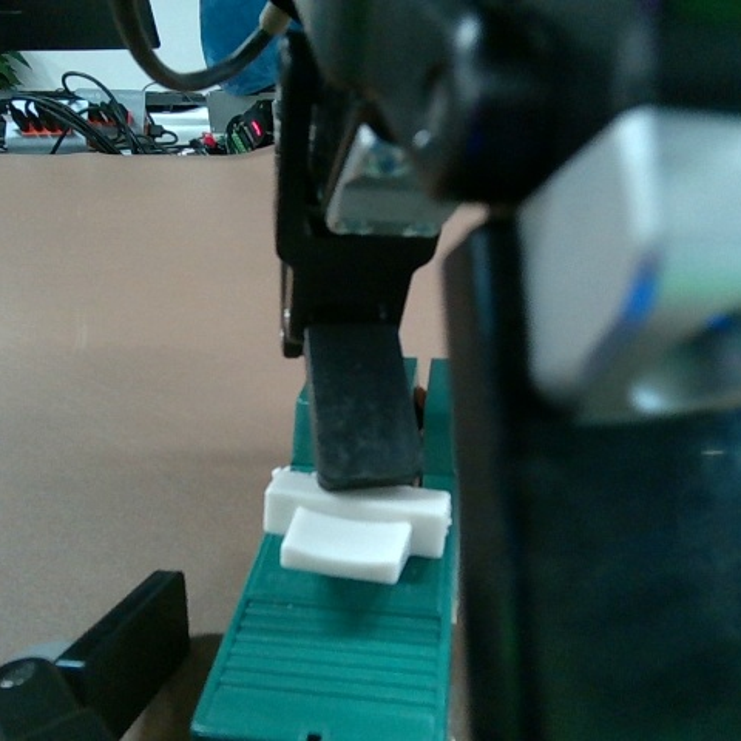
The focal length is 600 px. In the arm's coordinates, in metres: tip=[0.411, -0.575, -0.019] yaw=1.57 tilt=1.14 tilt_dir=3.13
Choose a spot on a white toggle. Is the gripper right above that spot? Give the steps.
White toggle: at (355, 533)
Where the gripper would land: (359, 603)
Gap right in the picture ≈ 0.002 m
Gap up in the picture ≈ -0.025 m (measured parallel to the ground, though from here the point appears above the landing spot)
Picture right, in the arm's axes = (cos(yaw), sin(yaw)) = (cos(1.57), sin(1.57)) = (0.001, 1.000)
Picture up, in the arm's axes = (-sin(yaw), cos(yaw)) = (-1.000, 0.001)
Move = gap right × picture right + gap up × picture up = 0.002 × (0.001, 1.000) + (-0.025) × (-1.000, 0.001) = (0.025, 0.002) m
Target = tip + move = (0.411, -0.575) + (0.025, 0.002) = (0.436, -0.573) m
Length of the move = √(0.025² + 0.002²) = 0.025 m
Lined up (within 0.02 m)? 0.025 ≥ 0.02, so no
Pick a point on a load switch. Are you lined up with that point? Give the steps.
Load switch: at (338, 656)
Where the gripper would land: (359, 603)
Gap right in the picture ≈ -0.001 m
Gap up in the picture ≈ -0.042 m
Picture right, in the arm's axes = (cos(yaw), sin(yaw)) = (cos(1.57), sin(1.57)) = (0.001, 1.000)
Picture up, in the arm's axes = (-sin(yaw), cos(yaw)) = (-1.000, 0.001)
Move = gap right × picture right + gap up × picture up = -0.001 × (0.001, 1.000) + (-0.042) × (-1.000, 0.001) = (0.042, -0.001) m
Target = tip + move = (0.411, -0.575) + (0.042, -0.001) = (0.453, -0.576) m
Length of the move = √(0.042² + (-0.001)²) = 0.042 m
Lined up (within 0.02 m)? 0.042 ≥ 0.02, so no
